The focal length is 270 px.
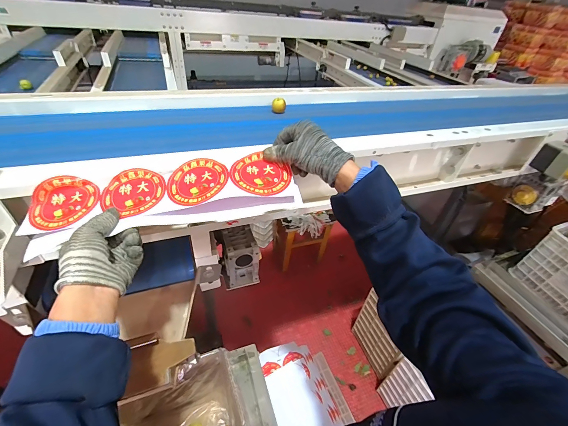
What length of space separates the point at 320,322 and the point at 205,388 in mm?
1129

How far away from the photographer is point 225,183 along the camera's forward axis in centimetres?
38.0

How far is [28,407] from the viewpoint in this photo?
0.731ft

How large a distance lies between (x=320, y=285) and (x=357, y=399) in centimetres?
78.5

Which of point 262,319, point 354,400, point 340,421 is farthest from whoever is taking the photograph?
point 262,319

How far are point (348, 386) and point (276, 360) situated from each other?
65.4cm

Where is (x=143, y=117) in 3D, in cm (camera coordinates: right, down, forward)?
(-33.5, -22.9, 64.7)

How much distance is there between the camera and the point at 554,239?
1.12 m

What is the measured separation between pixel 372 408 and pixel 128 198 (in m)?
1.58

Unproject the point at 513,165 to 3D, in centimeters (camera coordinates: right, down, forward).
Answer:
(73.0, -15.0, 86.5)

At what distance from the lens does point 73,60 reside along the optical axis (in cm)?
160.1

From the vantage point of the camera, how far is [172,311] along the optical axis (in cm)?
58.9

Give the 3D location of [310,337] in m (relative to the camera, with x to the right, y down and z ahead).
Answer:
(0.156, 0.726, 1.579)

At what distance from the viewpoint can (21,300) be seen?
0.48 m

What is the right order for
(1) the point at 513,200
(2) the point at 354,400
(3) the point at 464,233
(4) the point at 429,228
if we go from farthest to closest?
(3) the point at 464,233 > (4) the point at 429,228 > (2) the point at 354,400 > (1) the point at 513,200

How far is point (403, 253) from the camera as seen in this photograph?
340 mm

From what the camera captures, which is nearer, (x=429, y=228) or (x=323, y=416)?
(x=323, y=416)

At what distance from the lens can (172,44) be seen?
7.513 ft

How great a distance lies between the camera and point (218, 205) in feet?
1.23

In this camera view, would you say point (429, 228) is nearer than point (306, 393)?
No

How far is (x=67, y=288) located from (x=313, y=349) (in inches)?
58.64

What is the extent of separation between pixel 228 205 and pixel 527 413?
1.143ft

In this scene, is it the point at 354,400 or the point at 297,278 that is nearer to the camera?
the point at 354,400
